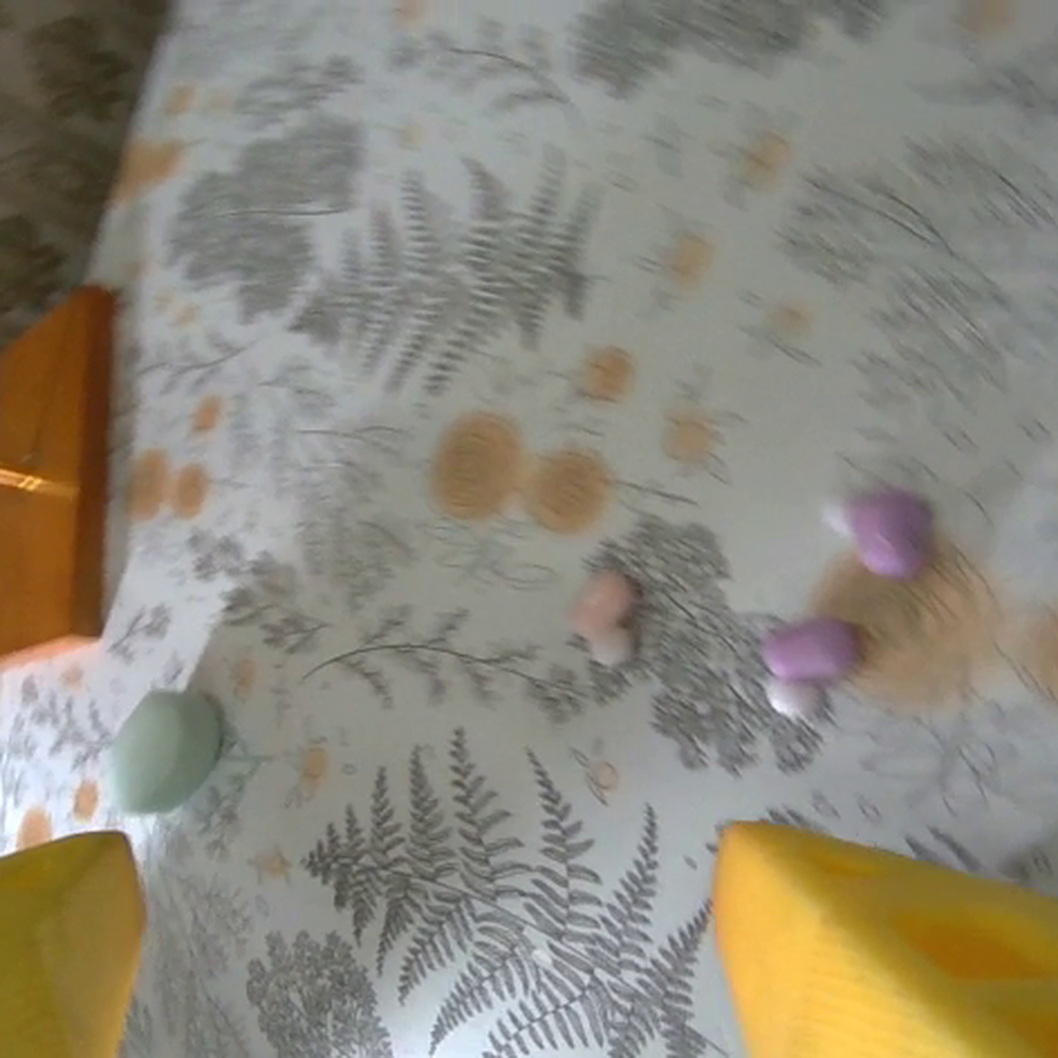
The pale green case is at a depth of 36.3 cm.
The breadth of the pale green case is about 4.3 cm.
